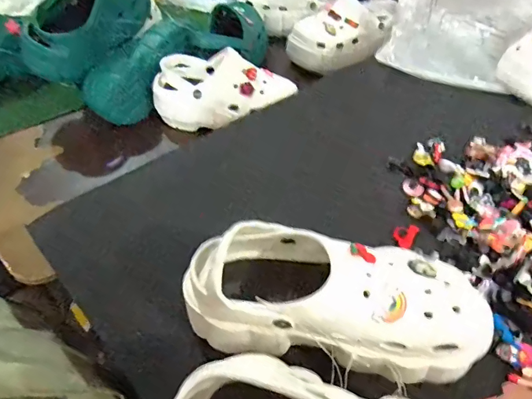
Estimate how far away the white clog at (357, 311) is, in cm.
40.5
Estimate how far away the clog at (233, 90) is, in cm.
78.2
